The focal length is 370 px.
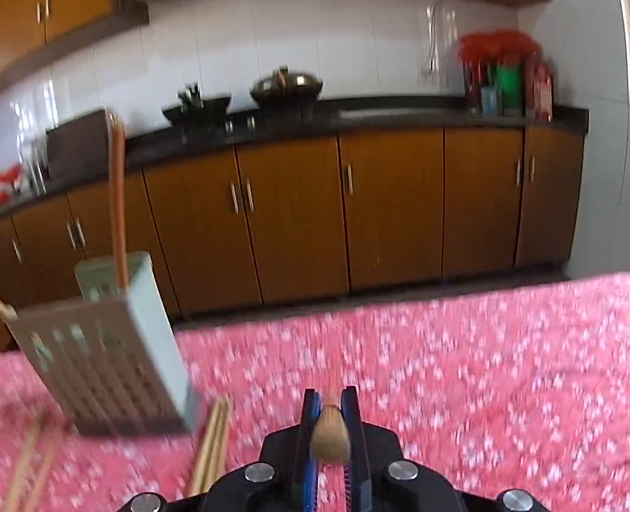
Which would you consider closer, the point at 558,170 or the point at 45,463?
the point at 45,463

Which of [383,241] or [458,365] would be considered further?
[383,241]

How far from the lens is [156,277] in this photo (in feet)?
4.83

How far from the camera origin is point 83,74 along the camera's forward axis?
157.2 centimetres

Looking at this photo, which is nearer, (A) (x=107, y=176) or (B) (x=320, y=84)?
(A) (x=107, y=176)

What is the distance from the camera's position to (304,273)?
152.4 centimetres

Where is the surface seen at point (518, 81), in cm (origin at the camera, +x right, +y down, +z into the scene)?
(98.8, -91.5, 150.9)

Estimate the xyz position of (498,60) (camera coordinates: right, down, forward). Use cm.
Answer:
(88.5, -101.1, 150.4)

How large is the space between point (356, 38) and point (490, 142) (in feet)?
2.86

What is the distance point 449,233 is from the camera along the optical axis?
149.4 centimetres

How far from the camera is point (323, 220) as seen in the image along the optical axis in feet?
4.72

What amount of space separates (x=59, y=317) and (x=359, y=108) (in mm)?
1810

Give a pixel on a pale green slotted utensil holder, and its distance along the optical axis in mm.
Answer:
[110, 349], 233 mm

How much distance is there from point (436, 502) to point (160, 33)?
2100 mm

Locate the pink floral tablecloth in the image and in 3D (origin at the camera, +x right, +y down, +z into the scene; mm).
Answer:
[542, 397], at (200, 119, 264)

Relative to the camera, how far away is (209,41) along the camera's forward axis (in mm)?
1600

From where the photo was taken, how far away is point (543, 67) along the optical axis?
1324 mm

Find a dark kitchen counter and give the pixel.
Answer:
(392, 110)

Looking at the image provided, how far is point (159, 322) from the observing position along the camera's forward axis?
0.831 feet

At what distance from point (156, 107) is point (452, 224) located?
1.55m
